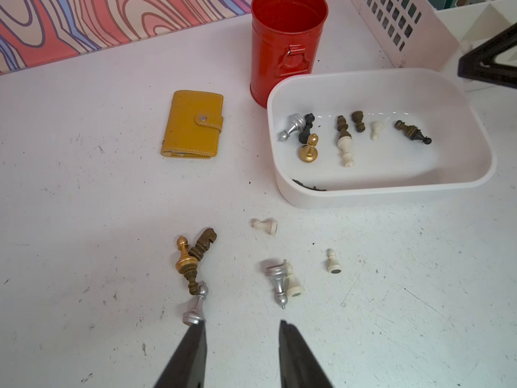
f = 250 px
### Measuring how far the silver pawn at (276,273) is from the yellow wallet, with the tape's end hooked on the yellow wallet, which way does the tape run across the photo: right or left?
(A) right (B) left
A

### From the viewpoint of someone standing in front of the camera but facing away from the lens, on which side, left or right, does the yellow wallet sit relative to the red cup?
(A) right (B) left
B

